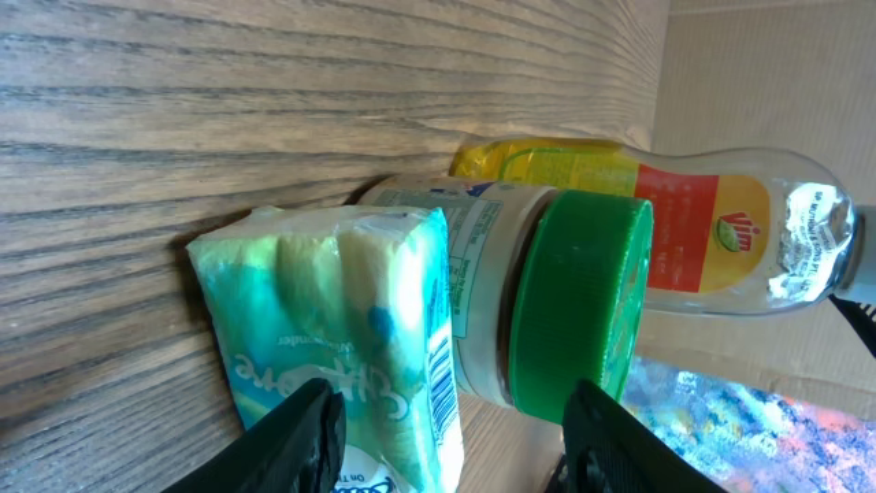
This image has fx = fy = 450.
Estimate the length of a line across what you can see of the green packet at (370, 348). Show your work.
True size ≈ 5.3 cm
Edges: (223, 359), (451, 342)
Size in the image = √((451 - 223)² + (359 - 342)²) = 229 px
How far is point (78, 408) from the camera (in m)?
0.086
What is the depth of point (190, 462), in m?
0.108
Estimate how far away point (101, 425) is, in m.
0.090
